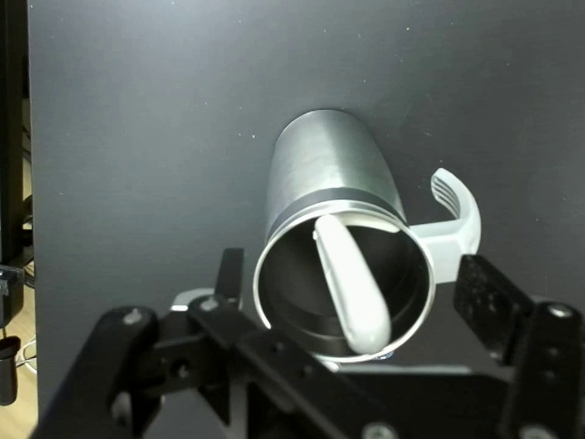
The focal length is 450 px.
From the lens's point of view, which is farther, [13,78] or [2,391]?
[2,391]

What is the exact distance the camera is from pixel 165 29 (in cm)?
38.4

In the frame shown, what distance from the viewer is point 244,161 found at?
427 mm

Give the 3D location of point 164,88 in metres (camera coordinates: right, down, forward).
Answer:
(-0.117, -0.119, 0.403)

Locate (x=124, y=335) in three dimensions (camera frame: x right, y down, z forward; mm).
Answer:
(-39, 27, 101)

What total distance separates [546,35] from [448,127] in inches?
4.03

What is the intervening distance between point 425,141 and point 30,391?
1.739 meters

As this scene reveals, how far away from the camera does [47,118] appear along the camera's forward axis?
41.6cm

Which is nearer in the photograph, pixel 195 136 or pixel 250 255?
pixel 195 136

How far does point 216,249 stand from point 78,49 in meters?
0.227

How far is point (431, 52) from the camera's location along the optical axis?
38.7cm

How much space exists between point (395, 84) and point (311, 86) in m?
0.074

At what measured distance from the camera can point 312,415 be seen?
0.074 meters

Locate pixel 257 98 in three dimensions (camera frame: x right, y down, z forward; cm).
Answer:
(-3.2, -11.0, 40.4)

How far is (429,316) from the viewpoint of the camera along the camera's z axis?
0.490 meters

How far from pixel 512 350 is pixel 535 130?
1.112 feet

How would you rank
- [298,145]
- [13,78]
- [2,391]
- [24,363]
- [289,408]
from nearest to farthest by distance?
[289,408]
[298,145]
[13,78]
[2,391]
[24,363]

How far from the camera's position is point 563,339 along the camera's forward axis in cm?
10.3

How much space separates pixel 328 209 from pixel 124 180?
30.1 centimetres

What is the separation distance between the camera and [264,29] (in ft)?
1.254

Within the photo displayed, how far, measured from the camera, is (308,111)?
0.408 meters

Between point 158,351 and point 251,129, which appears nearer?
point 158,351

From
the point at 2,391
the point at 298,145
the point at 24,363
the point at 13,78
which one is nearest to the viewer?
the point at 298,145
